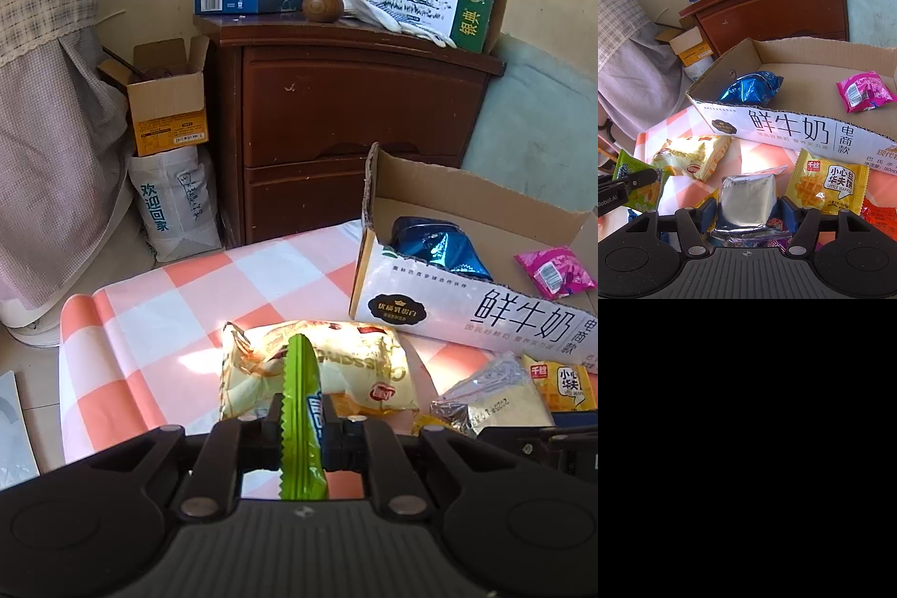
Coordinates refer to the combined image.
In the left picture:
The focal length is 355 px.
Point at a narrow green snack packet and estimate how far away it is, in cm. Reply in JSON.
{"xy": [301, 379], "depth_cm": 12.5}
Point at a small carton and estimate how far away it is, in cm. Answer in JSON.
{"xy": [165, 114], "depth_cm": 46.1}
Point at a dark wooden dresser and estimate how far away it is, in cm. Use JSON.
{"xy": [355, 119], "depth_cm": 47.4}
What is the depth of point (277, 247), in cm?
31.8
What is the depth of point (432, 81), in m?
0.444
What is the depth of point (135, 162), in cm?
52.4
